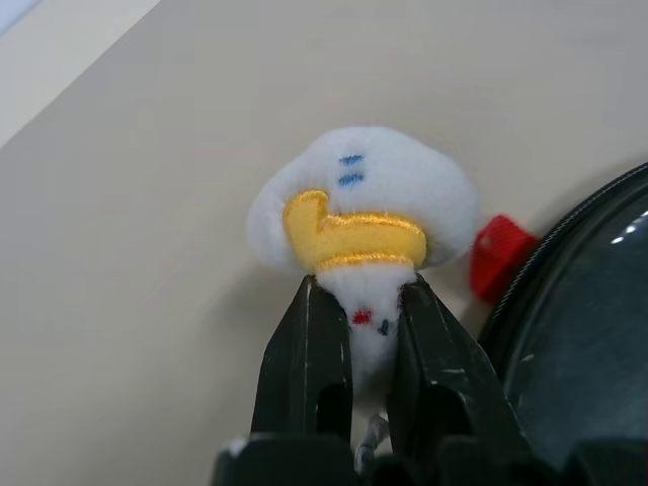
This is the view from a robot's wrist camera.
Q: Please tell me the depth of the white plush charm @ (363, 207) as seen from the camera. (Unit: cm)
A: Roughly 7.9 cm
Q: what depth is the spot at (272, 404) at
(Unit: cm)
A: Roughly 6.2 cm
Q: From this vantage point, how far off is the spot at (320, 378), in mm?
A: Roughly 61 mm
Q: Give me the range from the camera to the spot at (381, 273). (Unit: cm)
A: Roughly 7.5 cm
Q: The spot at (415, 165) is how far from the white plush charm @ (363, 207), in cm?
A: Roughly 1.5 cm
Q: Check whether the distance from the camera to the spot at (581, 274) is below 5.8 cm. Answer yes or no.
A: No
